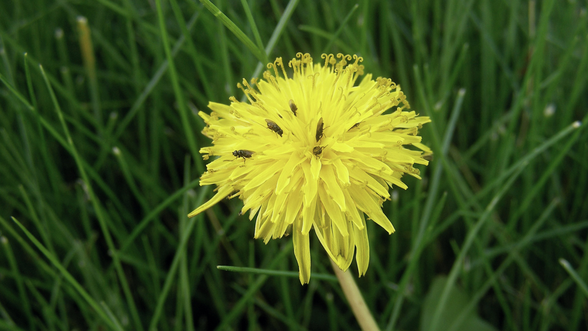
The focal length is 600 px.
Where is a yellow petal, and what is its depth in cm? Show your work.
Location: (301, 253)
Edge pixels: (297, 222), (306, 283)
Apparent size = sqrt((306 - 297)^2 + (283 - 222)^2) = 62 px
Physical size ≈ 1.1 cm
Distance = focal length * physical size / apparent size = 600 * 1.1 / 62 = 10.6 cm
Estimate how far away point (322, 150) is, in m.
0.11
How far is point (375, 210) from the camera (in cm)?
10.7
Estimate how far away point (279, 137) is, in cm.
11.2
